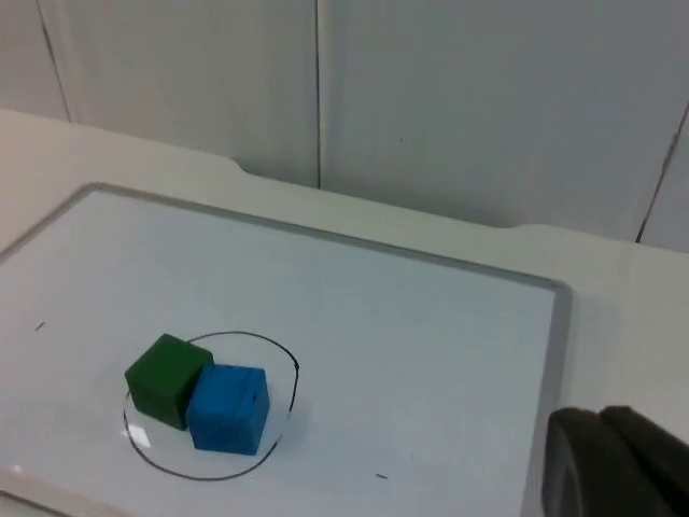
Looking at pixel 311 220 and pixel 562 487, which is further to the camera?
pixel 311 220

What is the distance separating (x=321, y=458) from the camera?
0.511m

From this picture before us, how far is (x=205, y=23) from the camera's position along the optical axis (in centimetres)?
77.7

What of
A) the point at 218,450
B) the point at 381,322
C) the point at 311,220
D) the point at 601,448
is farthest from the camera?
the point at 311,220

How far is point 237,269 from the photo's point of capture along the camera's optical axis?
2.276ft

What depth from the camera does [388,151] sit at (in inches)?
31.81

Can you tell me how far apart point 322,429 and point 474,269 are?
0.262m

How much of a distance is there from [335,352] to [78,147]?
1.739 feet

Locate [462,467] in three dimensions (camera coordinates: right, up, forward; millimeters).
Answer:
(92, -147, 507)

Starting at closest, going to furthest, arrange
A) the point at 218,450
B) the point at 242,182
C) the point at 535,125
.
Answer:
1. the point at 218,450
2. the point at 535,125
3. the point at 242,182

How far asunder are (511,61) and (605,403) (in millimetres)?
352

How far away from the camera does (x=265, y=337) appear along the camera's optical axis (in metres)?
0.615

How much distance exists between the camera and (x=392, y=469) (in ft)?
1.657

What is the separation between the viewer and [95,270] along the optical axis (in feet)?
2.272

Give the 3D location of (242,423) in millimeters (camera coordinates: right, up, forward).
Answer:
(-74, -108, 485)

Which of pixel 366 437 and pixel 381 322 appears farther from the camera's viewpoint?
pixel 381 322

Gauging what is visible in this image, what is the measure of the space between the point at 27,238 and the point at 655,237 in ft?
2.323

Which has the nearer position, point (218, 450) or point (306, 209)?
point (218, 450)

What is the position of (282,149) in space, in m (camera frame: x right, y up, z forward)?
(-0.079, 0.168, 0.861)

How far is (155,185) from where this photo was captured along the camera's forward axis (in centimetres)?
83.1

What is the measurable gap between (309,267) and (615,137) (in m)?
0.349

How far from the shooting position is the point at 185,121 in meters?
0.879

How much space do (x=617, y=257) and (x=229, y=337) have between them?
1.406 ft
